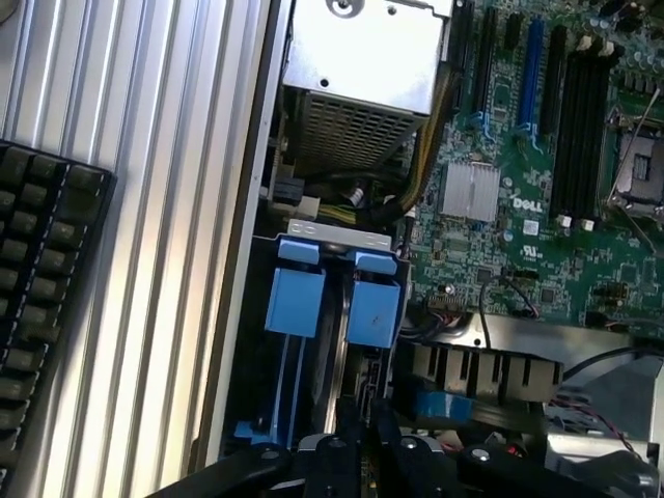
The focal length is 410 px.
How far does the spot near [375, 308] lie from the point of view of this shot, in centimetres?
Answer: 17.0
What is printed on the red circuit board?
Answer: The board is green, not red; it says DELL
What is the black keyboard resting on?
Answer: The keyboard is on a ridged, silvery metal surface.
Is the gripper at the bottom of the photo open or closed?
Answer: Closed, or nearly so
